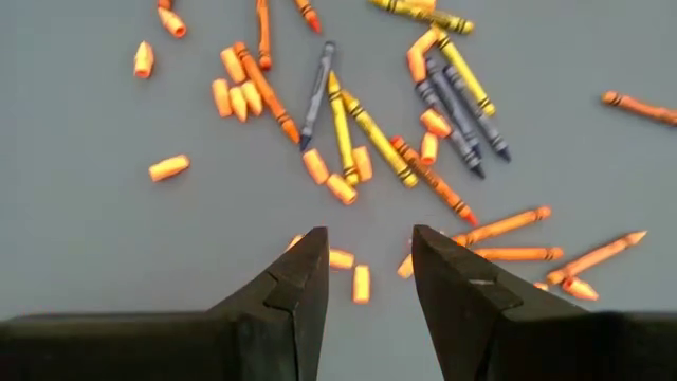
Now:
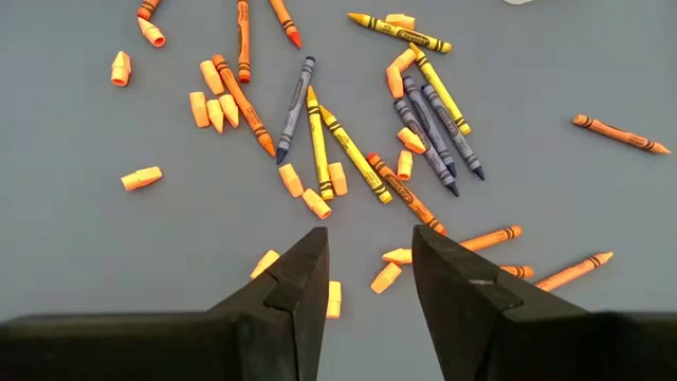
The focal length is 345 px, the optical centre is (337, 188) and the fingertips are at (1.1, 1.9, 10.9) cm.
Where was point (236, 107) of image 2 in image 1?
[258, 94]
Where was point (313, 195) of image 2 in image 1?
[338, 181]
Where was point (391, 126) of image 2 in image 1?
[414, 109]
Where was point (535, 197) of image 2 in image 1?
[563, 177]
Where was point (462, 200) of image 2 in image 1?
[489, 182]
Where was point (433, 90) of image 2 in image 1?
[455, 71]
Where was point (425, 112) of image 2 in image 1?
[448, 94]
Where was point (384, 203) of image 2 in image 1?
[409, 187]
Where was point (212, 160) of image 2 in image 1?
[236, 148]
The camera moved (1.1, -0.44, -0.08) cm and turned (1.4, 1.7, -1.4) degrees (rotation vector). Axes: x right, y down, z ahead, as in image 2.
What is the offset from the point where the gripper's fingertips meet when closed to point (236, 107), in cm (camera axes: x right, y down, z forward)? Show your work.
Match in image 1: (258, 94)
Lens distortion: small
With the camera's turn undone = (258, 94) rotated by (-1.4, -1.7, 1.4) degrees = (250, 100)
Shift in x = 250 - 236 = 14 px
Pixels from centre = 250 - 337 = -87 px
Depth = (focal length · move right - pixels from centre · move ahead) / shift = (345 · 1.1 - (-87) · (-0.08)) / 14 = (379.5 - 6.96) / 14 = 372.54 / 14 = 26.6 cm
Right of the camera = (x - centre x) · depth / focal length = (236 - 337) · 26.6 / 345 = -7.8 cm
Down from the camera = (y - centre y) · depth / focal length = (107 - 188) · 26.6 / 345 = -6.2 cm
From the fingertips = (right, down, depth) - fingertips = (-7.8, -6.2, 26.6) - (1.1, 1.9, 10.9) = (-8.9, -8.1, 15.7) cm
Between the fingers? no
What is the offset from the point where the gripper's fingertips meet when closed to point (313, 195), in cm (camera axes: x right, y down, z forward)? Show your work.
Match in image 1: (338, 181)
Lens distortion: small
With the camera's turn undone = (338, 181) rotated by (-1.4, -1.7, 1.4) degrees = (328, 189)
Shift in x = 328 - 313 = 15 px
Pixels from centre = 328 - 337 = -9 px
Depth = (focal length · move right - pixels from centre · move ahead) / shift = (345 · 1.1 - (-9) · (-0.08)) / 15 = (379.5 - 0.72) / 15 = 378.78 / 15 = 25.3 cm
Right of the camera = (x - centre x) · depth / focal length = (313 - 337) · 25.3 / 345 = -1.8 cm
Down from the camera = (y - centre y) · depth / focal length = (195 - 188) · 25.3 / 345 = 0.5 cm
From the fingertips = (right, down, depth) - fingertips = (-1.8, 0.5, 25.3) - (1.1, 1.9, 10.9) = (-2.9, -1.4, 14.4) cm
Between the fingers? no
